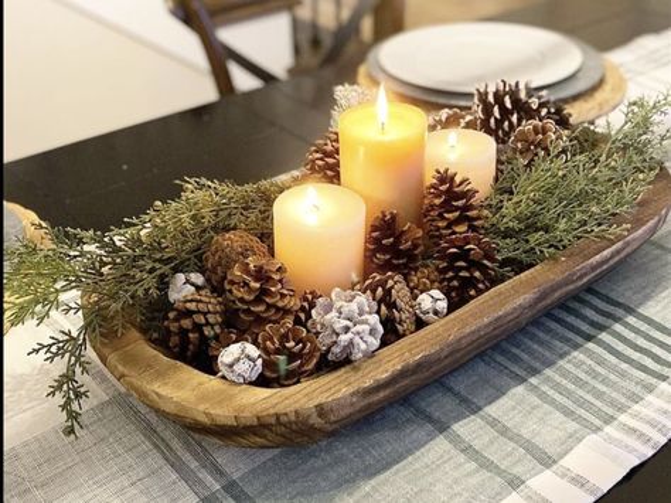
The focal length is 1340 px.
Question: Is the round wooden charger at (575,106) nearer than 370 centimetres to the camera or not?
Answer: Yep

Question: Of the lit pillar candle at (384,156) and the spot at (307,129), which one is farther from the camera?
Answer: The spot at (307,129)

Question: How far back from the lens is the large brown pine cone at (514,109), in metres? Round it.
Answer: 1.35 metres

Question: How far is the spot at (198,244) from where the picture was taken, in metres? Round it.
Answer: 1.20 metres

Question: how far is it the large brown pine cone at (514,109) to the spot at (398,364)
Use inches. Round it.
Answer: 15 inches

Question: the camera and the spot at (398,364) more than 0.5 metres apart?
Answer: Yep

